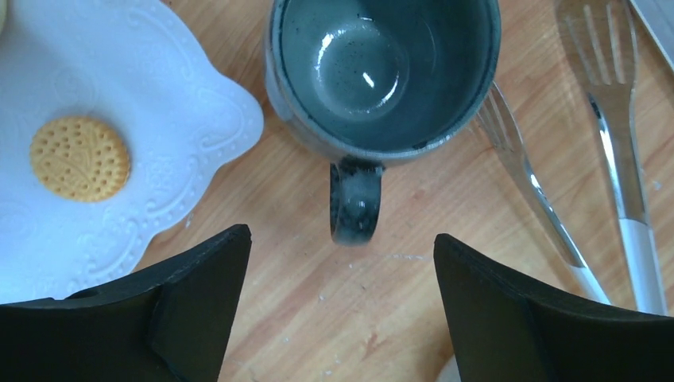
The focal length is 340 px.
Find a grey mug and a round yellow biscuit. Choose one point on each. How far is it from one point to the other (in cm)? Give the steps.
Grey mug: at (382, 65), depth ≈ 19.4 cm
Round yellow biscuit: at (80, 163), depth ≈ 18.4 cm
Gap across the image ≈ 17.5 cm
Depth gap = 19.4 − 18.4 = 1.0 cm
Straight-line distance = √(gap across the image² + depth gap²) = √(17.5² + 1.0²) = 17.5 cm
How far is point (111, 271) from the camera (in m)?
0.194
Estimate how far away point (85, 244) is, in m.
0.199
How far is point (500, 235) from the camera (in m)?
0.229
